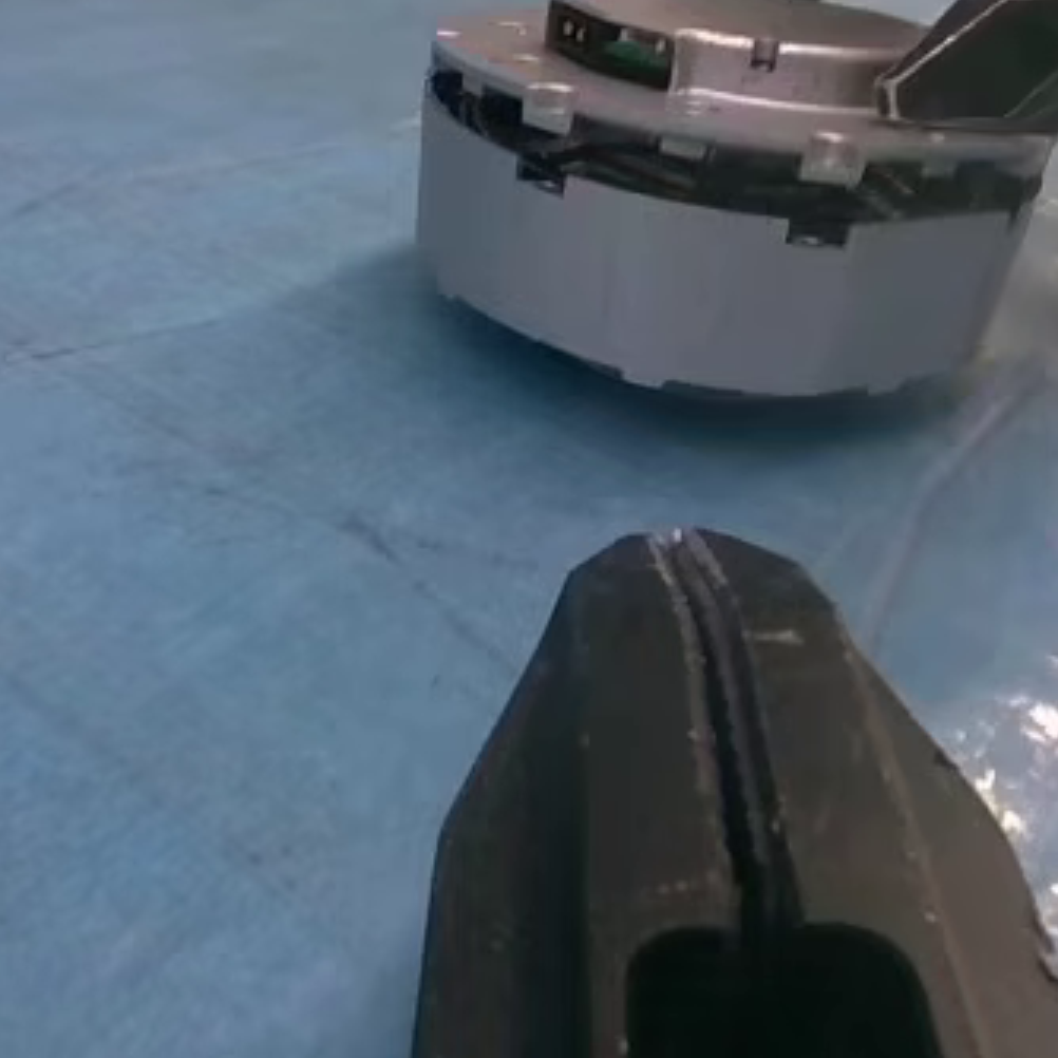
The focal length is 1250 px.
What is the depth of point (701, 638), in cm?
8.1
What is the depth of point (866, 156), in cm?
14.9
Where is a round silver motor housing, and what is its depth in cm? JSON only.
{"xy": [669, 182], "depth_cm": 15.3}
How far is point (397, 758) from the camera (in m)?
0.121
